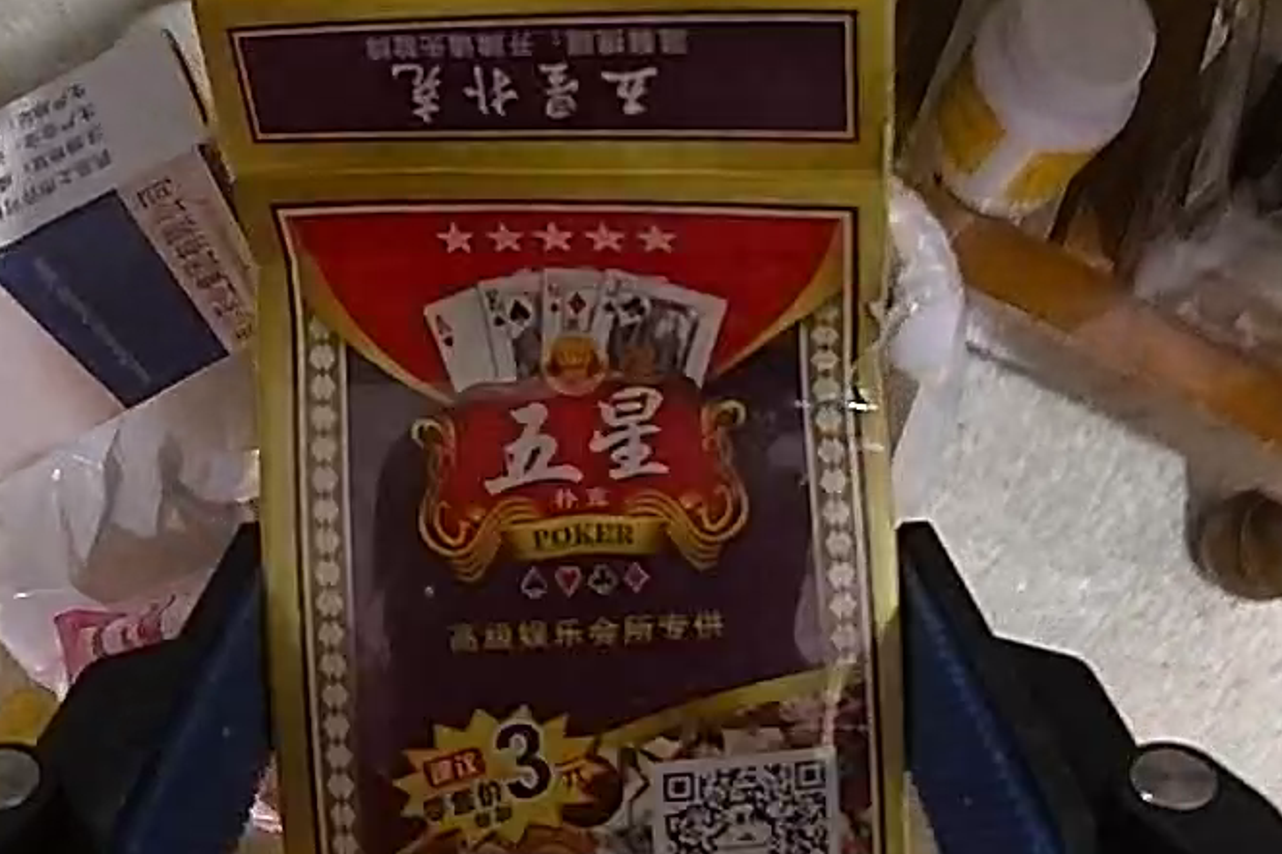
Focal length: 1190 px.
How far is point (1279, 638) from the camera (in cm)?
48.9
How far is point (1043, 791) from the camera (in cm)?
7.4
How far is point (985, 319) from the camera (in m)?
0.37
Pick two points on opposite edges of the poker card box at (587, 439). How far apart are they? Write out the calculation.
True size ≈ 5.7 cm
Opposite edges: (263, 469), (879, 412)
Size in the image = sqrt((879 - 263)^2 + (469 - 412)^2) = 619 px
